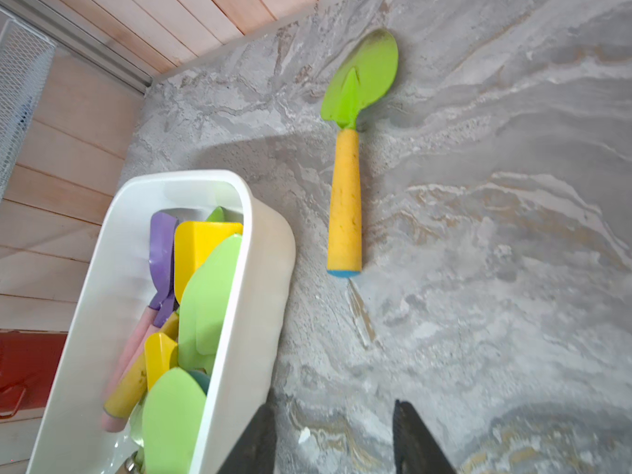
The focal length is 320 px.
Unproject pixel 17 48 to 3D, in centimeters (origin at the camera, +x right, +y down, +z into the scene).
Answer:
(-35.3, -20.9, 40.3)

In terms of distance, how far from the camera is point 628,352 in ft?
0.440

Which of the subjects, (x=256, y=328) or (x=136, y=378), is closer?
(x=256, y=328)

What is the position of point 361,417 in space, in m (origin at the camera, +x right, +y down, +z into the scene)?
(0.031, 0.112, 0.205)

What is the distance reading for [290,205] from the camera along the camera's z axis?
29.2 centimetres

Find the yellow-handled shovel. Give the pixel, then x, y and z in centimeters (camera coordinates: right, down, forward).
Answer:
(346,169), at (2.3, -4.5, 22.5)

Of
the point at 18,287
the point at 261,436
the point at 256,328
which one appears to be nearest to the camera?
the point at 261,436

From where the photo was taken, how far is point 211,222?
0.305 metres

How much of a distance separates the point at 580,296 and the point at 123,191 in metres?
0.401

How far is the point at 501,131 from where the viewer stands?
19.1 cm

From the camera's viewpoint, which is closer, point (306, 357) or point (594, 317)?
point (594, 317)

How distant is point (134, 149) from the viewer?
55.0cm

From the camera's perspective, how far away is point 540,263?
16.3 cm

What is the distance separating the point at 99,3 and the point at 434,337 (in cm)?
59.9

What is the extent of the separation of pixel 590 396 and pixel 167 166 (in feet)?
1.638

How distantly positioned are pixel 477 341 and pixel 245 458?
147 millimetres

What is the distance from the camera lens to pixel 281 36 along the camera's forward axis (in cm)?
36.6

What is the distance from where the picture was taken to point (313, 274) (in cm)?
25.7
